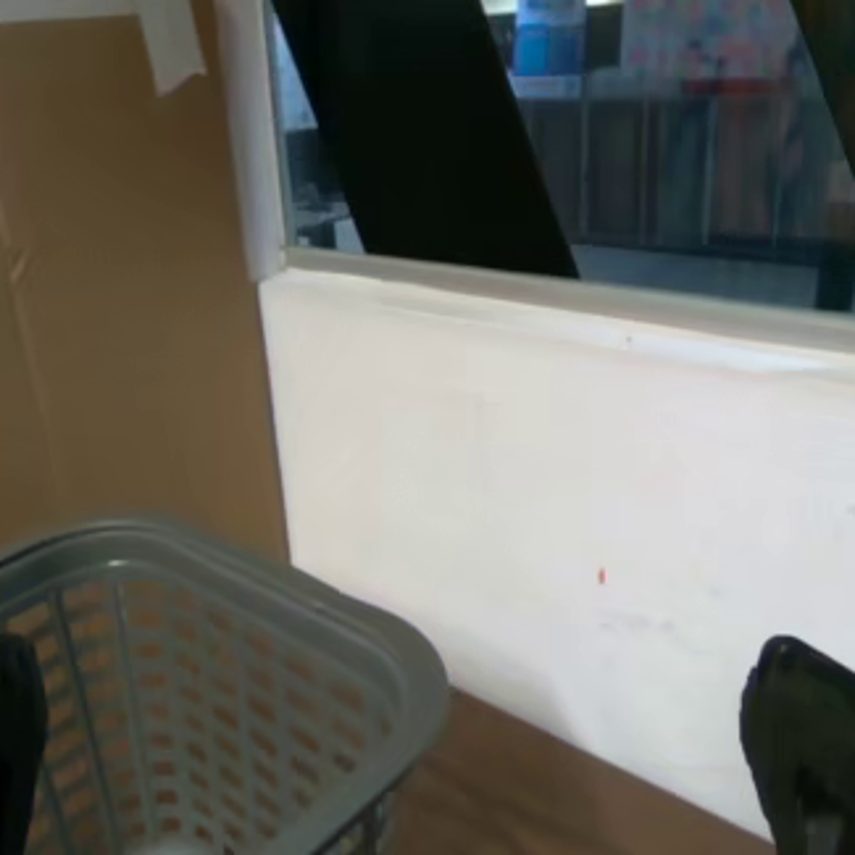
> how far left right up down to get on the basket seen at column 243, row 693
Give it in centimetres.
left: 8.4 cm, then down: 30.9 cm
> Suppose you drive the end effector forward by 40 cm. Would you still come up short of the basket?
no
